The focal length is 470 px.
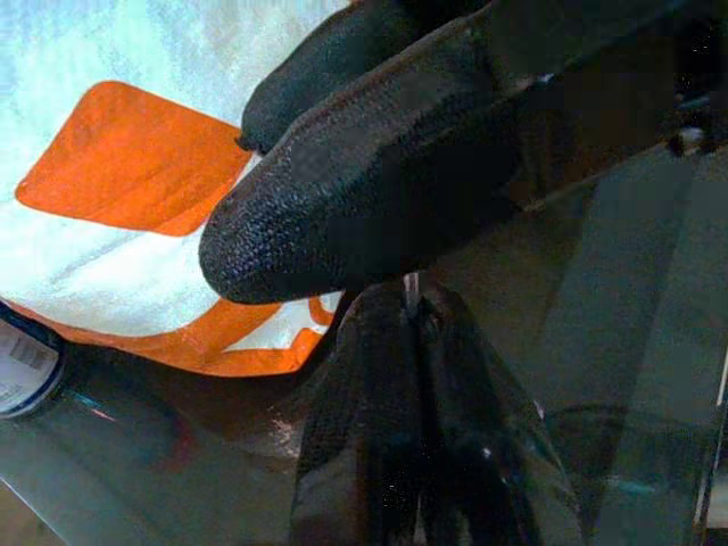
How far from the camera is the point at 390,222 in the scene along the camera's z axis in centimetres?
6.2

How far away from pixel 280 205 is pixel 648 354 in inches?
10.76

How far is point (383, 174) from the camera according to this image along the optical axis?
2.31 inches

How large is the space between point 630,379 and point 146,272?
0.263m

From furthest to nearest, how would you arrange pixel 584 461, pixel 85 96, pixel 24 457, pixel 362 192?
1. pixel 24 457
2. pixel 584 461
3. pixel 85 96
4. pixel 362 192

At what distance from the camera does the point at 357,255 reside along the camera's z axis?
65mm

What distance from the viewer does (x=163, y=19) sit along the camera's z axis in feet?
0.499

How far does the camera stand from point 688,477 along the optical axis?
9.22 inches

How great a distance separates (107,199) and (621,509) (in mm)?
279

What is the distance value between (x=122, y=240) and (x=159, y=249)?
1.6 centimetres

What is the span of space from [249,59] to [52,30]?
6.4 centimetres

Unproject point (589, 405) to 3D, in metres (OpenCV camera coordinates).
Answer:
(0.125, 0.074, 0.258)

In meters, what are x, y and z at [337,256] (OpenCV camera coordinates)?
(-0.004, -0.002, 0.065)

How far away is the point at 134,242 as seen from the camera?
7.96 inches

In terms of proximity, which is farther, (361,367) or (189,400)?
(189,400)

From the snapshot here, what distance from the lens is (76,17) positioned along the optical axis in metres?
0.139

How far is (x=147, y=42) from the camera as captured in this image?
5.99 inches

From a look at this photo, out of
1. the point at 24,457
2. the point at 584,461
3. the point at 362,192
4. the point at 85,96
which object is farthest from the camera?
the point at 24,457

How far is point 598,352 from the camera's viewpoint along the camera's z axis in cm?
27.1

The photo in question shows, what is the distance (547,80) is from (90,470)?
35.5 cm

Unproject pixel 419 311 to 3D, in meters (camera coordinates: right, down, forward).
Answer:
(0.009, 0.007, 0.081)

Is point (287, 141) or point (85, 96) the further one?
point (85, 96)

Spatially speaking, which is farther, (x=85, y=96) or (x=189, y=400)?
(x=189, y=400)
